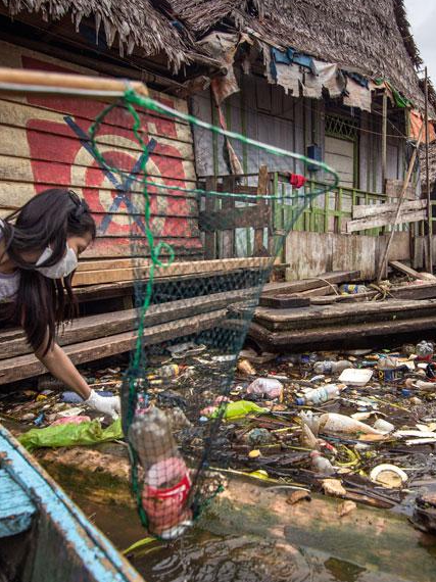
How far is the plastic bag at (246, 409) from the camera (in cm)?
329.7
